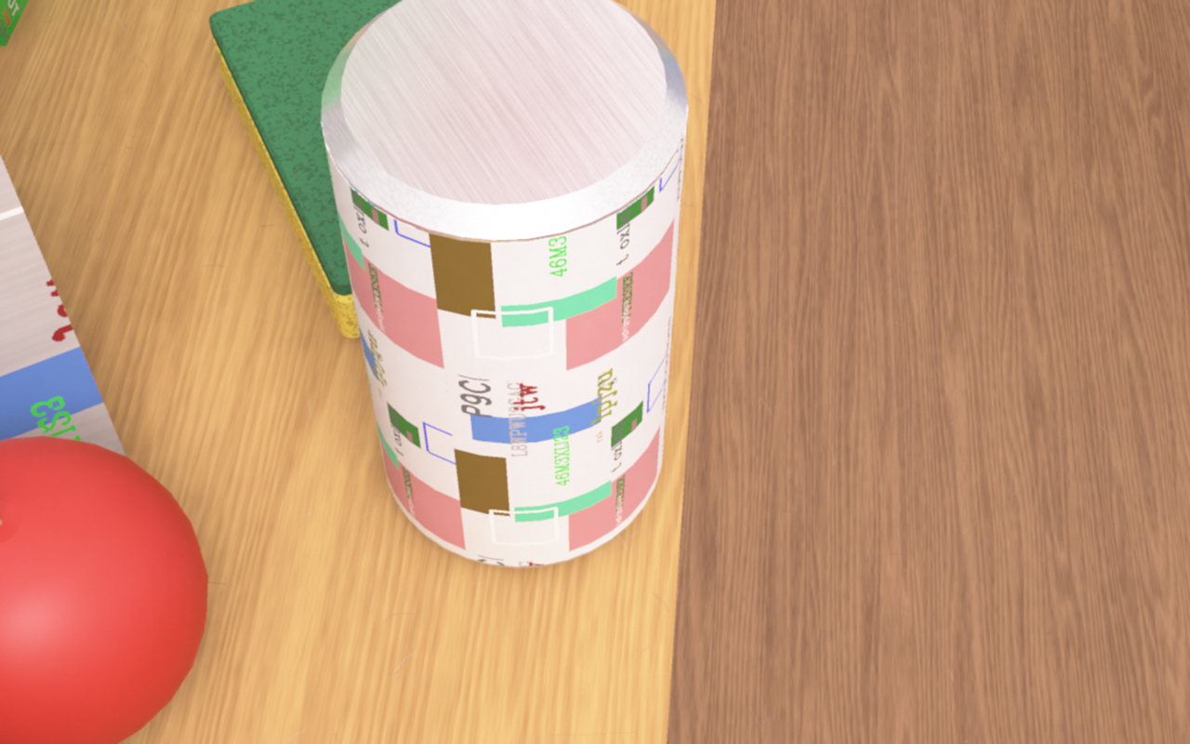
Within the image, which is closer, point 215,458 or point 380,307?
point 380,307

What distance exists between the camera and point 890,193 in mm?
1589

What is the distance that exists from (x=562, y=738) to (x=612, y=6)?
15.3cm

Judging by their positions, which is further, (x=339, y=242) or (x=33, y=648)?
(x=339, y=242)

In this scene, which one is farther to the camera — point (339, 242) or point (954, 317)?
point (954, 317)

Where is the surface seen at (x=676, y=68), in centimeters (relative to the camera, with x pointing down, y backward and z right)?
(-5.5, -29.9, 1.5)

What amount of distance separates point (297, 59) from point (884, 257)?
1162 millimetres

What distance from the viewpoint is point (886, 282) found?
1.525m

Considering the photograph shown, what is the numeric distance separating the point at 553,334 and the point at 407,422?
5.0 centimetres

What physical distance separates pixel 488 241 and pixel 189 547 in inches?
3.98

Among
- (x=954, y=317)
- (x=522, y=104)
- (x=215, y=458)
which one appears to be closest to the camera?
(x=522, y=104)

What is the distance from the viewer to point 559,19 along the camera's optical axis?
302mm

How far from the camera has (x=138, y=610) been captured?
0.313 meters

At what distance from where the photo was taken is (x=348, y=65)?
294 mm

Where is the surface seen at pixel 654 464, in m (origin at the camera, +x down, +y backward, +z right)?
(0.021, -0.370, 0.013)

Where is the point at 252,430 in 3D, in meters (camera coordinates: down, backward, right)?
(0.014, -0.395, -0.083)

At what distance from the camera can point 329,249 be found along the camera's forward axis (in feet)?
1.301

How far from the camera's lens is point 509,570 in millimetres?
373

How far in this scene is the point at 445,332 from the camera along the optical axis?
300 millimetres

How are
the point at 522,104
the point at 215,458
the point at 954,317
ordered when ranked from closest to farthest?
the point at 522,104, the point at 215,458, the point at 954,317

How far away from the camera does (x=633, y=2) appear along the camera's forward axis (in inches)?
19.06

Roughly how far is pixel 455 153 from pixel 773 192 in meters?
1.329
